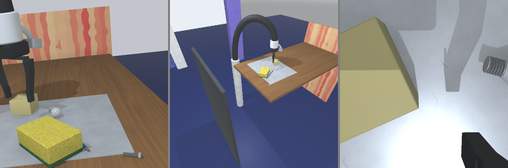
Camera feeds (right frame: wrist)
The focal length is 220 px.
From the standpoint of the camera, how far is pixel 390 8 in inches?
6.18

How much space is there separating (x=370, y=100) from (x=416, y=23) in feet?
0.217

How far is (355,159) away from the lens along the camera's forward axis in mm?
174

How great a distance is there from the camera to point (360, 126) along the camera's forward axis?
129 mm

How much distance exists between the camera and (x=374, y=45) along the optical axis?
4.79 inches

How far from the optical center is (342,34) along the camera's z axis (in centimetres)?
12.0

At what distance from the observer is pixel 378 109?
0.127m

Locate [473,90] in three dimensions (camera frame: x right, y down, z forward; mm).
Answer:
(37, 5, 168)

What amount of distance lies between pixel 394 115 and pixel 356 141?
6.2 cm

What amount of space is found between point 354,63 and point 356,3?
0.185ft

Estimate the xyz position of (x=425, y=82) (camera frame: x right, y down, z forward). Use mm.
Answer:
(1, -1, 166)

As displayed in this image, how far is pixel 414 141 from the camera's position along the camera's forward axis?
173 millimetres

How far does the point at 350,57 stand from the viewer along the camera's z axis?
12.2cm

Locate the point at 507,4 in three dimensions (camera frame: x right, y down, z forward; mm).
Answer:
(59, -56, 159)

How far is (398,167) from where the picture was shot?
0.176 m
